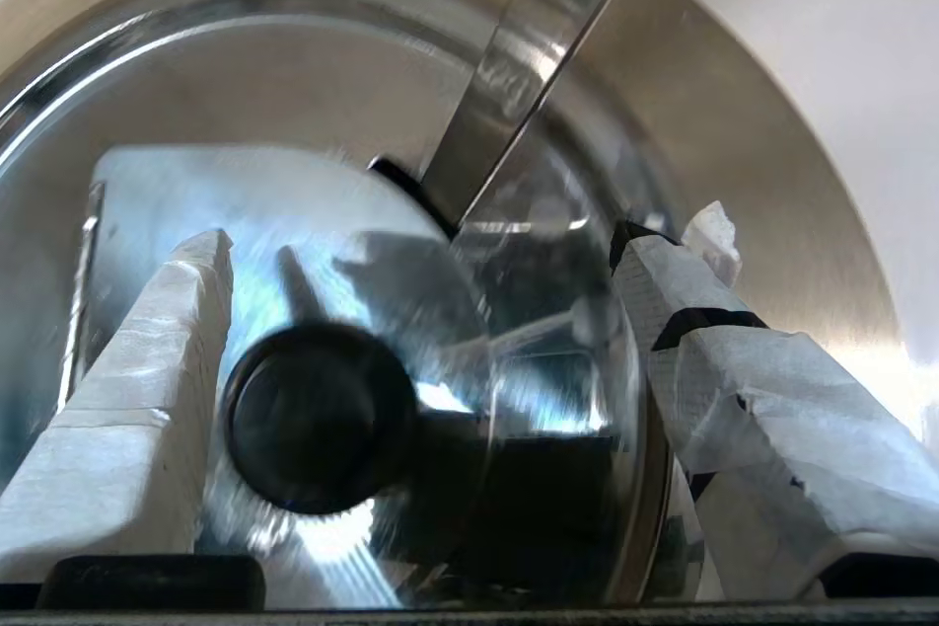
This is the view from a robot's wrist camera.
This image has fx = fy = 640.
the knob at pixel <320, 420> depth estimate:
10 cm
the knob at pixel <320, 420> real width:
3 cm
